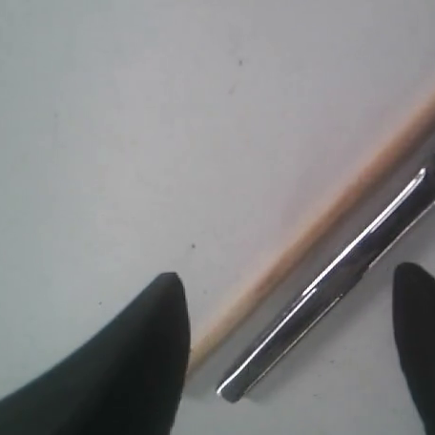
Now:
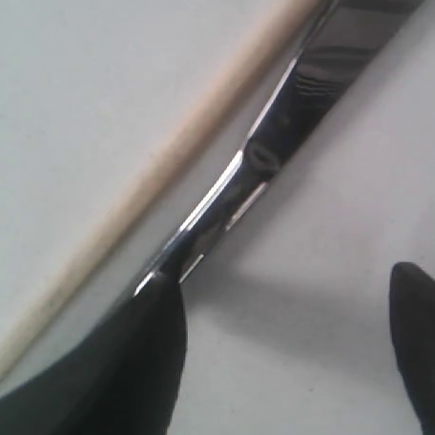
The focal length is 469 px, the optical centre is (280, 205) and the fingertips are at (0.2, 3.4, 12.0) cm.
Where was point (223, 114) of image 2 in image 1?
[407, 149]
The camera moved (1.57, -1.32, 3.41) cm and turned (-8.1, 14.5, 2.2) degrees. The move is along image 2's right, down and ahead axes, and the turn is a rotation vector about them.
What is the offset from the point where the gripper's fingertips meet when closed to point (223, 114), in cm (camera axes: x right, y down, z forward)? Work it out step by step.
In image 1: (407, 149)
Lens distortion: small
Without the rotation = (407, 149) rotated by (8.1, -14.5, -2.2) degrees = (283, 80)
Shift in x = 283 - 223 = 60 px
Pixels from centre = 283 - 280 = 3 px
Depth = (focal length * move right - pixels from centre * move ahead) / shift = (469 * 1.57 - 3 * 3.41) / 60 = (736.33 - 10.23) / 60 = 726.1 / 60 = 12.1 cm
Right of the camera = (x - centre x) * depth / focal length = (223 - 280) * 12.1 / 469 = -1.5 cm
Down from the camera = (y - centre y) * depth / focal length = (114 - 205) * 12.1 / 469 = -2.3 cm
From the fingertips = (right, down, depth) - fingertips = (-1.5, -2.3, 12.1) - (0.2, 3.4, 12.0) = (-1.7, -5.7, 0.1) cm
Would the fingertips close on that exact spot? no
